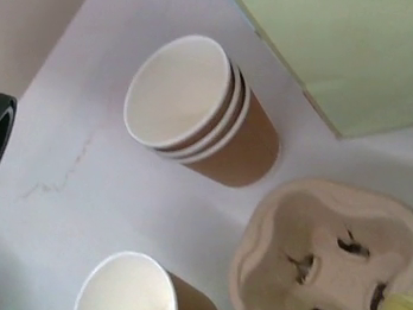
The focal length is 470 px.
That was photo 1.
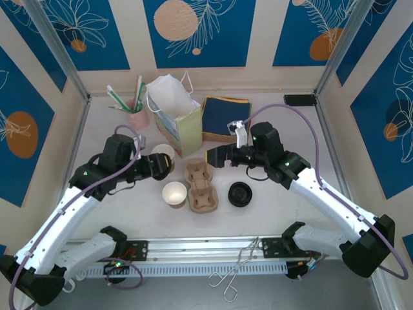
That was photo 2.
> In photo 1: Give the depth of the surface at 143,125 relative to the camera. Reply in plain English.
Its depth is about 33.4 cm.
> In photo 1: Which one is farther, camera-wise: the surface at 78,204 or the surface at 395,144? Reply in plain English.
That's the surface at 78,204.
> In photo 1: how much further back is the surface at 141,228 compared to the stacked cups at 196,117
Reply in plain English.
It's 12.0 cm farther away.
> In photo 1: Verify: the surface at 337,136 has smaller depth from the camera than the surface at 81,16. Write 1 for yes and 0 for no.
1
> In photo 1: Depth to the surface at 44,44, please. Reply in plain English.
Depth: 71.9 cm.
